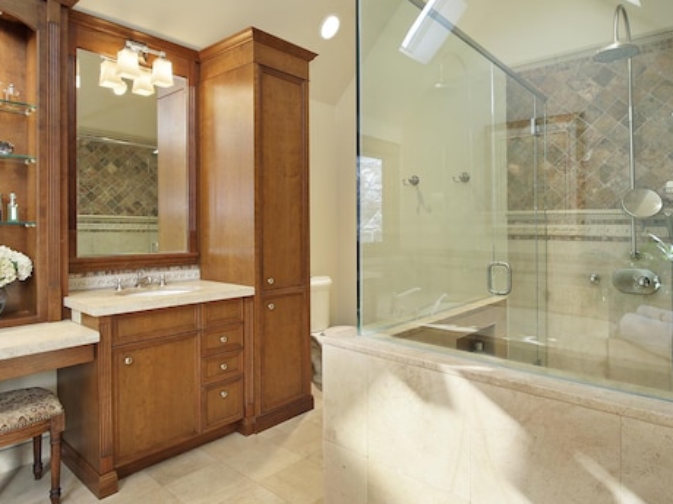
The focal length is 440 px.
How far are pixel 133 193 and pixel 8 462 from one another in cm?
162

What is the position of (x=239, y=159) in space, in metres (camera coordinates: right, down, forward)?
(-0.63, -0.60, 2.80)

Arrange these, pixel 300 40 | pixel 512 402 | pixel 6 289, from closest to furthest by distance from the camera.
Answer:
pixel 512 402 < pixel 6 289 < pixel 300 40

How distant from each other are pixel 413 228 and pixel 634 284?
1039mm

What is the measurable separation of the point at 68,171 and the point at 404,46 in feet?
6.55

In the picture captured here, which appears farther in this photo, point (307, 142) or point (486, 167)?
point (307, 142)

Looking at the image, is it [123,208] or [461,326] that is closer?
[461,326]

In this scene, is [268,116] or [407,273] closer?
[407,273]

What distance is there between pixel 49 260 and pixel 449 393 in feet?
6.88

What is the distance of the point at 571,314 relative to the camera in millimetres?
2181

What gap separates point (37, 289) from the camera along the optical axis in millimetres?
2286

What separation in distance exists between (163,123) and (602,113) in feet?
8.74

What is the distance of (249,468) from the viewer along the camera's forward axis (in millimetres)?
2398

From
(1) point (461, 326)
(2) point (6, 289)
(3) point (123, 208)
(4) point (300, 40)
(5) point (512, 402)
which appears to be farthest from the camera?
(4) point (300, 40)

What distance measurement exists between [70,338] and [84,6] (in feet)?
6.20

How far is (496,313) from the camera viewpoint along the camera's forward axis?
7.14ft

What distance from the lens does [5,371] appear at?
1.91 metres

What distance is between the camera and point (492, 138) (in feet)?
8.32

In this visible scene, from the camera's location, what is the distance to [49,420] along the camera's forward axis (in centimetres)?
204

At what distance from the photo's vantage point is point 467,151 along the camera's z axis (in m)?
2.40

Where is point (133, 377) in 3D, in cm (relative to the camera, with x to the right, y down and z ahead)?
(-103, 64, 226)

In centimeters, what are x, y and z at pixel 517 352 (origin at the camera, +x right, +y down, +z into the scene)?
(69, 38, 170)

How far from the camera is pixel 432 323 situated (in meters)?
1.86
